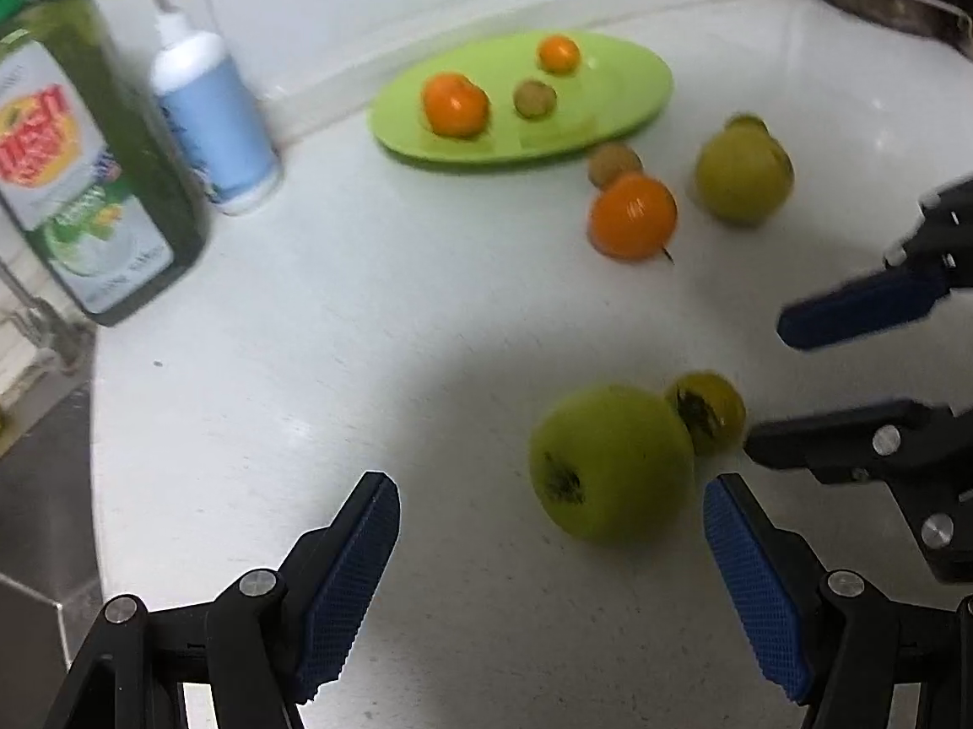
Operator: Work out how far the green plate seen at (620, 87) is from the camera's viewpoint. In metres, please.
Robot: 0.342
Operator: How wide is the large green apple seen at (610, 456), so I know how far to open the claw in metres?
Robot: 0.048
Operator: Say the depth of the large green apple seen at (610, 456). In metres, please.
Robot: 0.136
